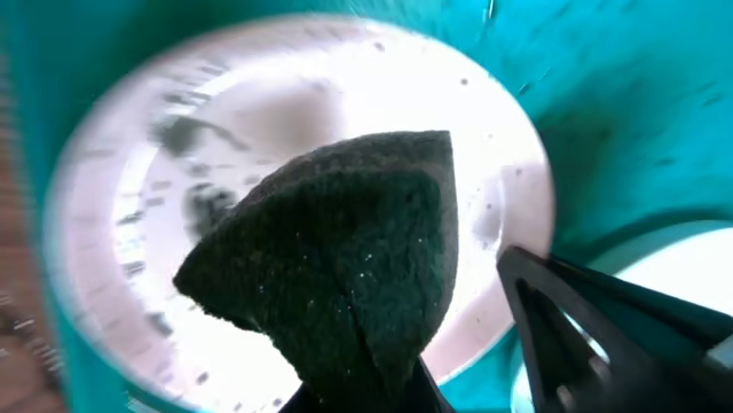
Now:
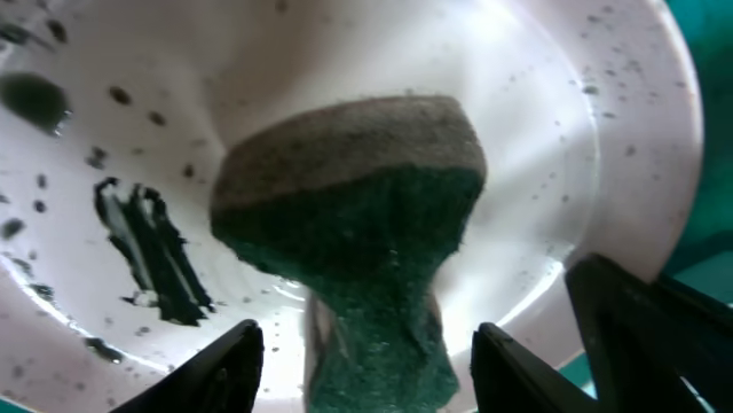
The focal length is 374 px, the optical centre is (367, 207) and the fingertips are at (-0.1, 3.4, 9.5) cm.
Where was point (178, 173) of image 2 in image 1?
[242, 181]
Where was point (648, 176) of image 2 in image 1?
[530, 185]
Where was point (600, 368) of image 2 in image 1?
[523, 329]
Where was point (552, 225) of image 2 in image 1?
[483, 226]
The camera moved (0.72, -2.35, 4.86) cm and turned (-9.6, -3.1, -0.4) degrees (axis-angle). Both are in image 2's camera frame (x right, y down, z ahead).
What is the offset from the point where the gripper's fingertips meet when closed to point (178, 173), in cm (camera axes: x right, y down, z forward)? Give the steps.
Match in image 1: (242, 181)
Lens distortion: small
With the camera's turn undone = (242, 181) rotated by (9.6, 3.1, 0.4) degrees = (262, 117)
Parallax in x = 262 - 178 = 84 px
Pixels from centre = 262 - 367 = -105 px
Depth = (focal length * move right - pixels from centre * move ahead) / parallax = (374 * 0.72 - (-105) * 4.86) / 84 = (269.28 - (-510.3)) / 84 = 779.58 / 84 = 9.3 cm
Right of the camera = (x - centre x) * depth / focal length = (178 - 367) * 9.3 / 374 = -4.7 cm
Down from the camera = (y - centre y) * depth / focal length = (173 - 207) * 9.3 / 374 = -0.8 cm
Offset = (right, down, depth) - fingertips = (-4.7, -0.8, 9.3) - (-0.1, 3.4, 9.5) = (-4.6, -4.2, -0.2) cm
Would the fingertips close on that exact spot? no
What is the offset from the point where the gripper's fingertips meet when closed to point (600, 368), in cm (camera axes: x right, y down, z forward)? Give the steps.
Match in image 1: (523, 329)
Lens distortion: small
With the camera's turn undone = (523, 329) rotated by (9.6, 3.1, 0.4) degrees = (540, 266)
Parallax in y = 266 - 368 = -102 px
Pixels from centre = 266 - 207 = 59 px
Depth = (focal length * move down - pixels from centre * move ahead) / parallax = (374 * (-2.35) - 59 * 4.86) / (-102) = (-878.9 - 286.74) / (-102) = -1165.64 / (-102) = 11.4 cm
Right of the camera = (x - centre x) * depth / focal length = (600 - 367) * 11.4 / 374 = 7.1 cm
Down from the camera = (y - centre y) * depth / focal length = (368 - 207) * 11.4 / 374 = 4.9 cm
Offset = (right, down, depth) - fingertips = (7.1, 4.9, 11.4) - (-0.1, 3.4, 9.5) = (7.2, 1.5, 1.9) cm
Would the fingertips close on that exact spot? no
